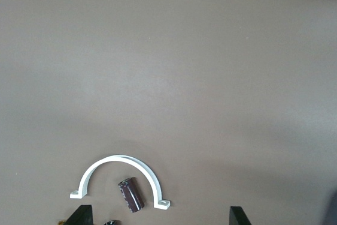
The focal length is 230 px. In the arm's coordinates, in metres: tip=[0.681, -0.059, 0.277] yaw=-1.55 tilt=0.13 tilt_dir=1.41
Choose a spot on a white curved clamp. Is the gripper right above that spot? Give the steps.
White curved clamp: pixel (118, 158)
Spot straight below the gripper: (189, 154)
Gap right in the image ≈ -0.134 m
Gap up in the image ≈ -0.006 m
Image right, in the arm's axes = (cos(yaw), sin(yaw)) = (cos(-1.55), sin(-1.55)) = (0.021, -1.000)
Image up, in the arm's axes = (-sin(yaw), cos(yaw)) = (1.000, 0.021)
Move = gap right * image right + gap up * image up = -0.134 * (0.021, -1.000) + (-0.006) * (1.000, 0.021) = (-0.009, 0.134) m
New position = tip + move = (0.681, -0.059) + (-0.009, 0.134) = (0.672, 0.075) m
Distance to move = sqrt((-0.009)^2 + 0.134^2) = 0.134 m
Lined up (within 0.02 m)? 0.134 >= 0.02, so no
